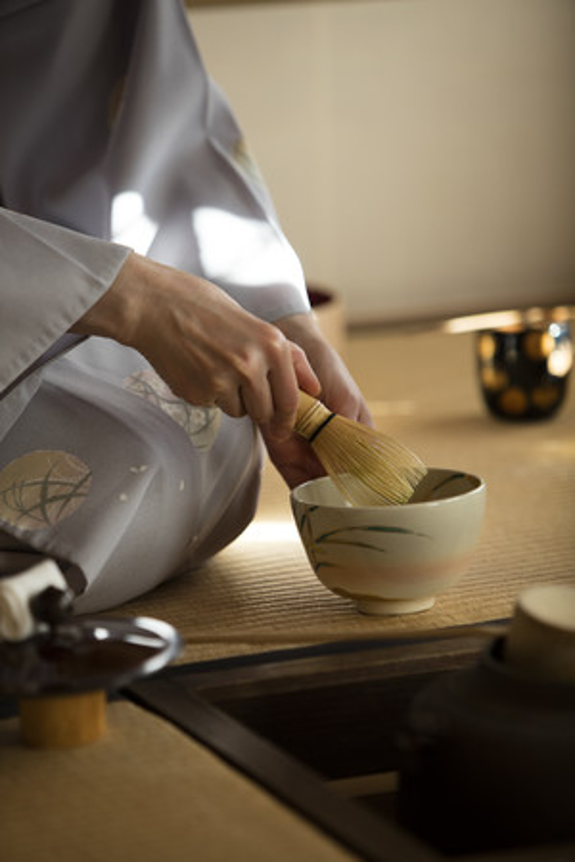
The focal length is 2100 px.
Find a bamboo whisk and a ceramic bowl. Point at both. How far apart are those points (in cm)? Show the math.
Bamboo whisk: pixel (359, 456), depth ≈ 133.9 cm
Ceramic bowl: pixel (391, 541), depth ≈ 129.7 cm
Difference across the image ≈ 5.5 cm
Depth difference = 133.9 − 129.7 = 4.2 cm
Distance = √(difference across the image² + depth difference²) = √(5.5² + 4.2²) = 6.9 cm
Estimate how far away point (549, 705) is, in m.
1.03
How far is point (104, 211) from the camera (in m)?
1.51
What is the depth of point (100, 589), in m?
1.38
